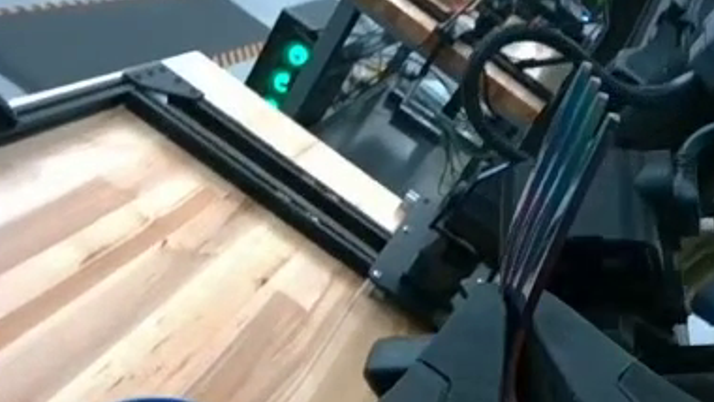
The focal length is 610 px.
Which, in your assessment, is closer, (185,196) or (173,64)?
(185,196)

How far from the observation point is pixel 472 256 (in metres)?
0.60

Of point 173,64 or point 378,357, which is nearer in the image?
point 378,357

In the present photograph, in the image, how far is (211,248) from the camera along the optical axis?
56.7 cm

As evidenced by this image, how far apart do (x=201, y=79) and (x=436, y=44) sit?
3.002ft

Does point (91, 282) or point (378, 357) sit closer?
point (378, 357)

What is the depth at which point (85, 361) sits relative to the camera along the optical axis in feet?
1.41

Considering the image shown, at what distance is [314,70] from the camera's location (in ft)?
6.22

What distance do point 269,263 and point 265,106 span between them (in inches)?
10.35

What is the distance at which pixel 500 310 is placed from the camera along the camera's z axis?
0.09m

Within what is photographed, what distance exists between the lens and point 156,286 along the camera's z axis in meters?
0.50

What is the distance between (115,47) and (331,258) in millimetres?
2028

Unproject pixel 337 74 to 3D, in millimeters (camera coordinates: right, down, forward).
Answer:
(-56, -410, 2012)

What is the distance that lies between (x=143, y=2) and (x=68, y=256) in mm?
2502

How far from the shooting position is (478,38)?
5.241ft

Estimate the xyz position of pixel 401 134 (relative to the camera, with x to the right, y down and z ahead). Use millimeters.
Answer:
(196, -283, 2603)

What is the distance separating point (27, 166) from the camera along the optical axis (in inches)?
21.14

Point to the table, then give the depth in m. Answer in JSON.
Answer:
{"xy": [96, 288], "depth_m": 0.478}
